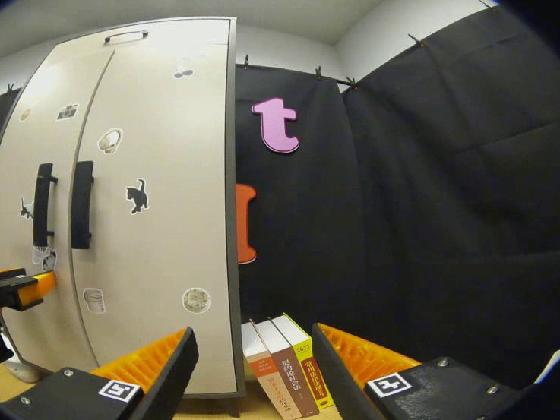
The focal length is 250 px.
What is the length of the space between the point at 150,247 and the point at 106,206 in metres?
0.096

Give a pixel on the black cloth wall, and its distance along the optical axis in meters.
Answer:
[446,201], 0.724 meters

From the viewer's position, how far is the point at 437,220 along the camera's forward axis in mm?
750

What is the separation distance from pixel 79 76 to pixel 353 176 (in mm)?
1061

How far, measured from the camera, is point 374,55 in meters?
1.603

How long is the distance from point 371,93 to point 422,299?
43.92 inches

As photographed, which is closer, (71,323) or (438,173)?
(71,323)

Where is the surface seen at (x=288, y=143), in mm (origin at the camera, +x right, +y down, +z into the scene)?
(41, -323, 1015)

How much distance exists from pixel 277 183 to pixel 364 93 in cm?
77.7

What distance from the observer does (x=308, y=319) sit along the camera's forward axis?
877 millimetres

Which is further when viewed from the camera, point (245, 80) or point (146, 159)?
point (245, 80)

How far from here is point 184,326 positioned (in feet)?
1.024

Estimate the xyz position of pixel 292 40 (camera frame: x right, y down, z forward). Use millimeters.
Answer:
(192, -1899, 1848)

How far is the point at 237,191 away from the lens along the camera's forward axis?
0.900 metres

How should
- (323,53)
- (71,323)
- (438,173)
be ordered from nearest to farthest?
(71,323) → (438,173) → (323,53)

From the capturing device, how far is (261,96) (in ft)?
3.375

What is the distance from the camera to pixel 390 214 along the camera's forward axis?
0.928 meters

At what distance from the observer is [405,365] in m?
0.079
